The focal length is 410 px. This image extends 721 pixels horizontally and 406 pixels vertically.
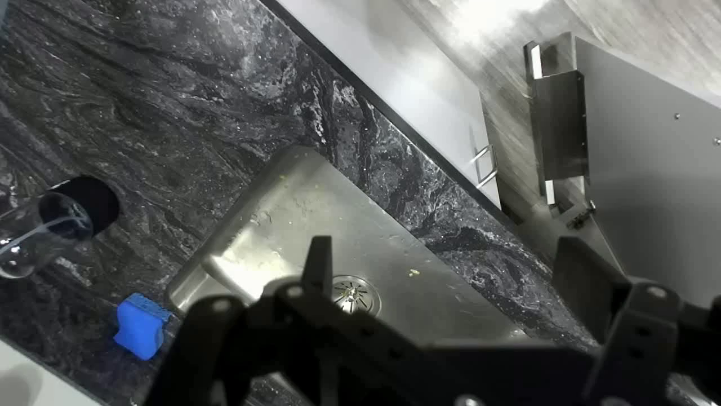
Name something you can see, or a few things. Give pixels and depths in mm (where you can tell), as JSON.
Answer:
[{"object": "door", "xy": [659, 170], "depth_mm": 653}, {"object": "clear bottle", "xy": [62, 225]}, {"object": "blue sponge", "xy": [141, 327], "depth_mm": 655}, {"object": "dark stone counter", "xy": [225, 84], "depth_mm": 464}]

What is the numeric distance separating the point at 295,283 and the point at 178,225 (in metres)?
0.511

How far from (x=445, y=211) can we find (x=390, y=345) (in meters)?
0.407

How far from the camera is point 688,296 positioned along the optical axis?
62.2 centimetres

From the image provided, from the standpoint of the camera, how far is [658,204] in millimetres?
679

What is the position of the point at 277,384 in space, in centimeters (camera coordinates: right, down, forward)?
(-14.8, 31.3, 71.7)

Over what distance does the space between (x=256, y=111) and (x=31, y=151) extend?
1.107ft

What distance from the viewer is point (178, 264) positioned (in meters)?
0.608

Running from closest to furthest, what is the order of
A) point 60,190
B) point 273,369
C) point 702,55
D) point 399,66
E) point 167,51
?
point 273,369, point 167,51, point 60,190, point 399,66, point 702,55

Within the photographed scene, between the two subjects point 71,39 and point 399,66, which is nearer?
point 71,39

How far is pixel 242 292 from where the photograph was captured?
2.554 ft

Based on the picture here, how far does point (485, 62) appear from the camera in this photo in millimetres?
1201

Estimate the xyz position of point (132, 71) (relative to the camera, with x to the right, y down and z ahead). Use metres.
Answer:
(-0.266, -0.154, 0.477)

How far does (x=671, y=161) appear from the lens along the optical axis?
602 mm

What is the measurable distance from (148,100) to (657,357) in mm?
537

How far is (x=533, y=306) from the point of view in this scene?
51.6cm

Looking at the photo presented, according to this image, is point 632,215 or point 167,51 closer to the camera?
point 167,51

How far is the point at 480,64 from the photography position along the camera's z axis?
120.6cm
